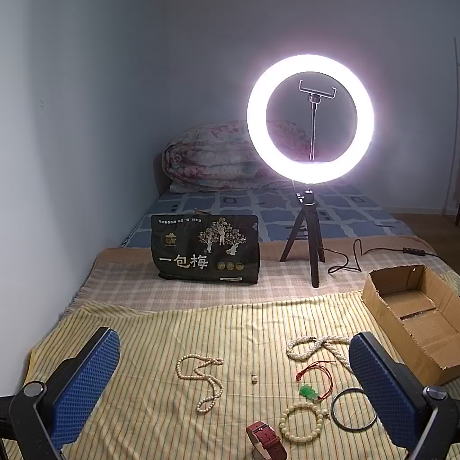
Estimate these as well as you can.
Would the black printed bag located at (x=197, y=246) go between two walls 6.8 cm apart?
No.
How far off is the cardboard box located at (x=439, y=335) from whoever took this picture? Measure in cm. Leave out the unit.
39.4
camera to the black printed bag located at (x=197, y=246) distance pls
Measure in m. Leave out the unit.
0.591
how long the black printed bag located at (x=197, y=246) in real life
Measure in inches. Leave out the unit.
9.4
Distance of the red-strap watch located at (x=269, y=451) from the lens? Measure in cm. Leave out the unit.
23.8
